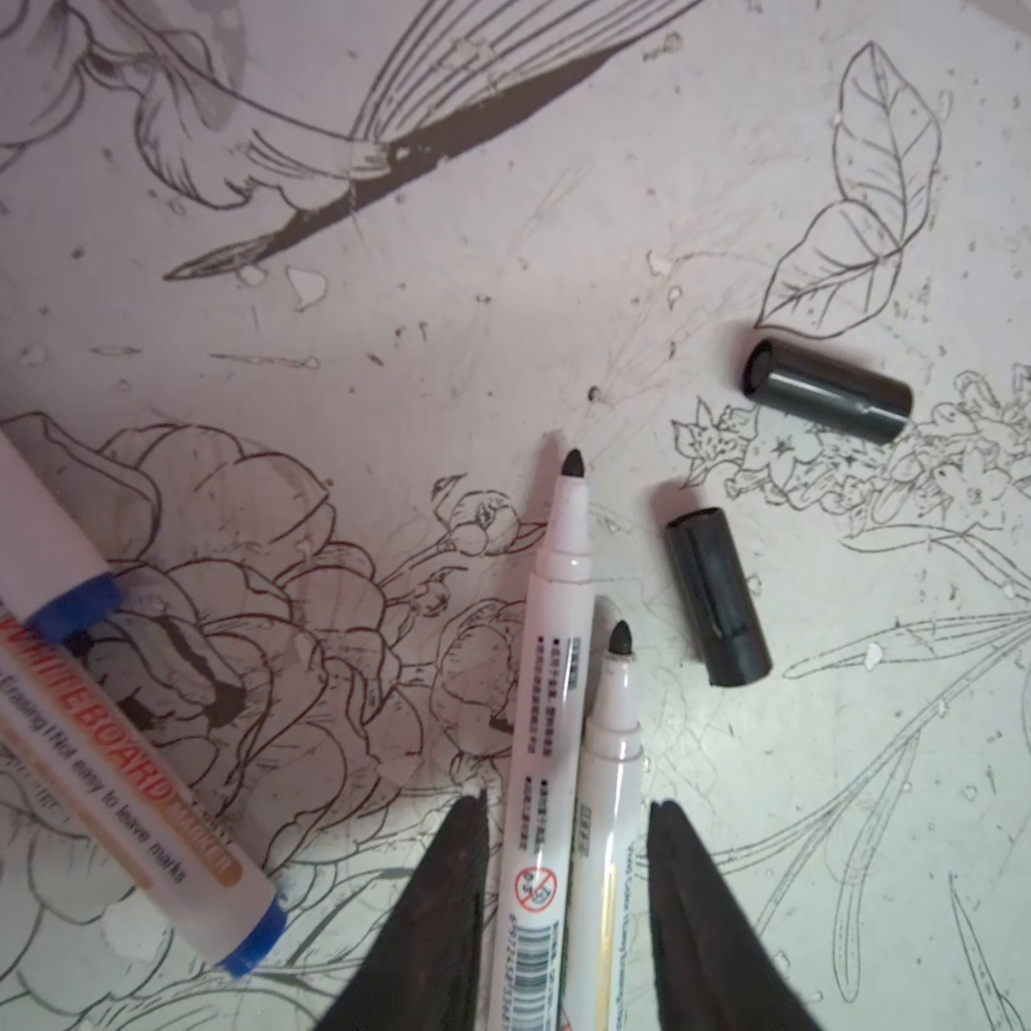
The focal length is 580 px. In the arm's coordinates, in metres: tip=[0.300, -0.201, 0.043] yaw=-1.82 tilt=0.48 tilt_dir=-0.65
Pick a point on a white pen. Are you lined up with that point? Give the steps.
White pen: pixel (539, 792)
Spot straight below the gripper: (540, 777)
Gap right in the image: about 0.000 m
Gap up in the image: about -0.002 m
Image right, in the arm's axes = (cos(yaw), sin(yaw)) = (cos(-1.82), sin(-1.82)) = (-0.247, -0.969)
Image up, in the arm's axes = (-sin(yaw), cos(yaw)) = (0.969, -0.247)
Move = gap right * image right + gap up * image up = 0.000 * (-0.247, -0.969) + (-0.002) * (0.969, -0.247) = (-0.002, 0.000) m
New position = tip + move = (0.300, -0.201) + (-0.002, 0.000) = (0.298, -0.201) m
Length of the move = sqrt((-0.002)^2 + 0.000^2) = 0.002 m
Lined up (within 0.02 m)? 0.002 < 0.02, so yes
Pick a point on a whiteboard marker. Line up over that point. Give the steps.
Whiteboard marker: pixel (63, 728)
Spot straight below the gripper: (540, 777)
Gap right in the image: about -0.081 m
Gap up in the image: about 0.017 m
Image right, in the arm's axes = (cos(yaw), sin(yaw)) = (cos(-1.82), sin(-1.82)) = (-0.247, -0.969)
Image up, in the arm's axes = (-sin(yaw), cos(yaw)) = (0.969, -0.247)
Move = gap right * image right + gap up * image up = -0.081 * (-0.247, -0.969) + 0.017 * (0.969, -0.247) = (0.036, 0.074) m
New position = tip + move = (0.300, -0.201) + (0.036, 0.074) = (0.336, -0.127) m
Length of the move = sqrt(0.036^2 + 0.074^2) = 0.082 m
Lined up before moving (within 0.02 m)? 0.082 >= 0.02, so no
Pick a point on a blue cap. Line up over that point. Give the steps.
Blue cap: pixel (247, 957)
Spot straight below the gripper: (540, 777)
Gap right in the image: about -0.053 m
Gap up in the image: about -0.026 m
Image right, in the arm's axes = (cos(yaw), sin(yaw)) = (cos(-1.82), sin(-1.82)) = (-0.247, -0.969)
Image up, in the arm's axes = (-sin(yaw), cos(yaw)) = (0.969, -0.247)
Move = gap right * image right + gap up * image up = -0.053 * (-0.247, -0.969) + (-0.026) * (0.969, -0.247) = (-0.012, 0.058) m
New position = tip + move = (0.300, -0.201) + (-0.012, 0.058) = (0.288, -0.143) m
Length of the move = sqrt((-0.012)^2 + 0.058^2) = 0.059 m
Lined up before moving (within 0.02 m)? 0.059 >= 0.02, so no
